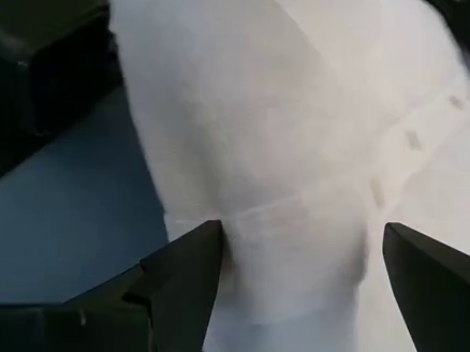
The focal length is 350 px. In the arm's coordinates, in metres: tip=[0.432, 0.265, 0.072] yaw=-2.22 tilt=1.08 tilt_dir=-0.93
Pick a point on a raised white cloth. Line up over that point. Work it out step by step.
Raised white cloth: at (289, 176)
Going straight down, the gripper lands at: (294, 241)
Offset right in the picture ≈ -0.008 m
Offset up in the picture ≈ 0.017 m
Picture right, in the arm's axes = (cos(yaw), sin(yaw)) = (cos(-2.22), sin(-2.22)) = (-0.605, -0.797)
Picture up, in the arm's axes = (-sin(yaw), cos(yaw)) = (0.797, -0.605)
Move = offset right * picture right + offset up * picture up = -0.008 * (-0.605, -0.797) + 0.017 * (0.797, -0.605) = (0.018, -0.004) m
Target = tip + move = (0.432, 0.265) + (0.018, -0.004) = (0.450, 0.261) m
Distance to move = sqrt(0.018^2 + (-0.004)^2) = 0.018 m
Lined up before the move (within 0.02 m)? 0.018 < 0.02, so yes
